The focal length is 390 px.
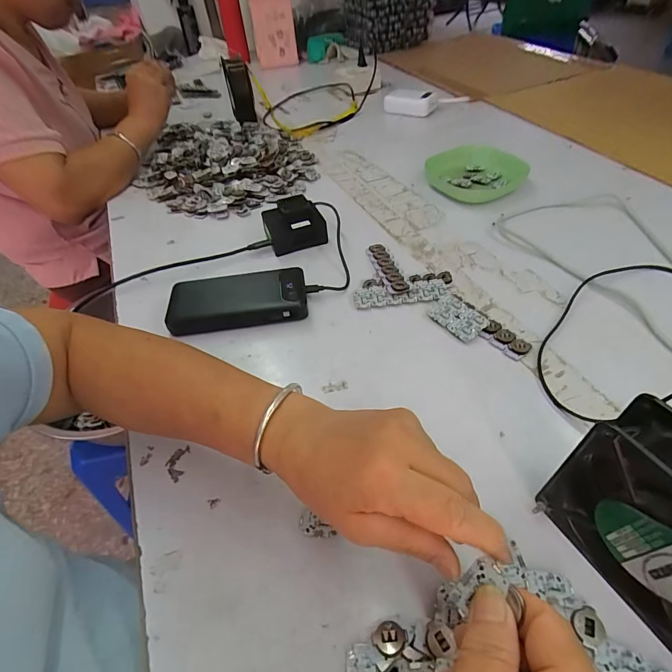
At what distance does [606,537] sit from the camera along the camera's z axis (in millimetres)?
244

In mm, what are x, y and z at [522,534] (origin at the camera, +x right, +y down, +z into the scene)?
(134, 143, 280)

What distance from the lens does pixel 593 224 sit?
53.3 cm

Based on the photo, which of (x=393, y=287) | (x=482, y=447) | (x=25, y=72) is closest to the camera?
(x=482, y=447)

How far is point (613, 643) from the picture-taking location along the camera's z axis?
234mm

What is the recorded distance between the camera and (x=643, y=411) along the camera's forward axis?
0.742 ft

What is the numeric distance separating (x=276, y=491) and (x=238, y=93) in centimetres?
82.9

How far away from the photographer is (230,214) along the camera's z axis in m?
0.608

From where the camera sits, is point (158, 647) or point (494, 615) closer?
point (494, 615)

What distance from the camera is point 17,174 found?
57.9 centimetres

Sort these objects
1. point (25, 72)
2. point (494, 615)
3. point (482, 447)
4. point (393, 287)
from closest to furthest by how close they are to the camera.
1. point (494, 615)
2. point (482, 447)
3. point (393, 287)
4. point (25, 72)

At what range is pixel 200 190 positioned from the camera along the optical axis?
63.5 cm

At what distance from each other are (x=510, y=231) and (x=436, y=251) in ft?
0.384

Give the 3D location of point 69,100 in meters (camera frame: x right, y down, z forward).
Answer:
(-0.507, -0.449, 0.744)

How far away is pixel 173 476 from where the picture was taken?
0.330 metres

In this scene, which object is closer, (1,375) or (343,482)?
(343,482)

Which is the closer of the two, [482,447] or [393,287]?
[482,447]

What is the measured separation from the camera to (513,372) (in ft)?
1.247

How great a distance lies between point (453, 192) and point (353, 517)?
0.552 meters

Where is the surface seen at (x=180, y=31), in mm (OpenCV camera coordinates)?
(-486, -952, 1220)

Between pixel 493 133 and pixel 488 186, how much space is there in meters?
0.213

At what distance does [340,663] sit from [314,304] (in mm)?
324

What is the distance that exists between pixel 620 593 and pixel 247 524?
25.9 cm
